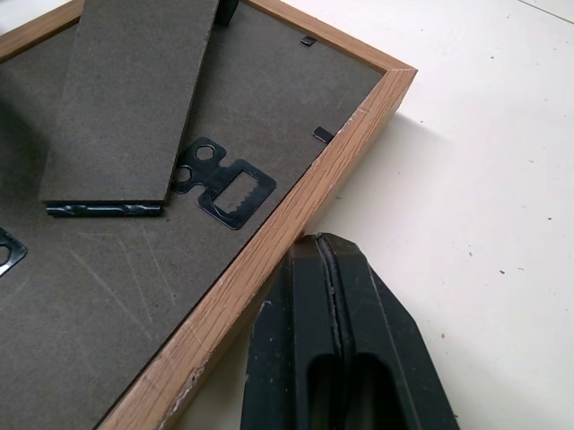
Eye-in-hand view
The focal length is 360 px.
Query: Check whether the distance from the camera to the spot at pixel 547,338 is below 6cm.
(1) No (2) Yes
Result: (1)
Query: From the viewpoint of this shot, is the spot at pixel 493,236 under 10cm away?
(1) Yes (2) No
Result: (2)
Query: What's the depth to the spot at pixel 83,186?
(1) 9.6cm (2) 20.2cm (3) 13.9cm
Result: (1)
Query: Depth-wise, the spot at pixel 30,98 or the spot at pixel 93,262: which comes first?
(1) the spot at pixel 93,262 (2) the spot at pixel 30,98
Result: (1)
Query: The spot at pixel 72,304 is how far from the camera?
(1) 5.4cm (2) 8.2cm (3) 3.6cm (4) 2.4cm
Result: (2)
